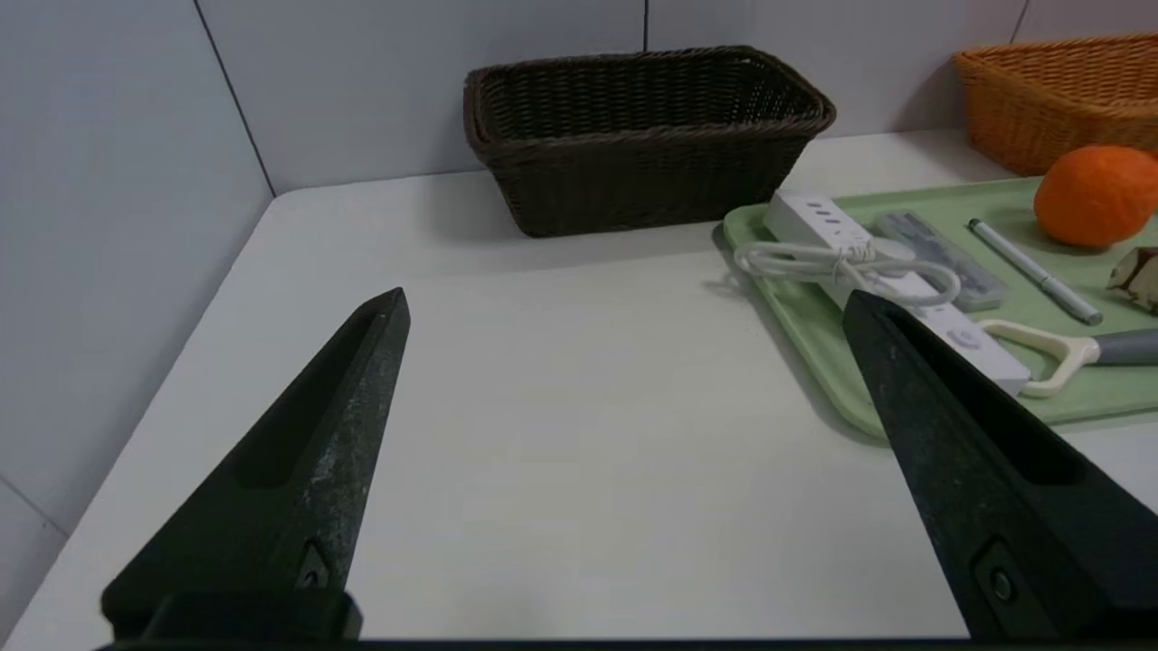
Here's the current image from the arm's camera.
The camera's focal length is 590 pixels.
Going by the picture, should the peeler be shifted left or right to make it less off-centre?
Left

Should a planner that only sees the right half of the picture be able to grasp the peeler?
Yes

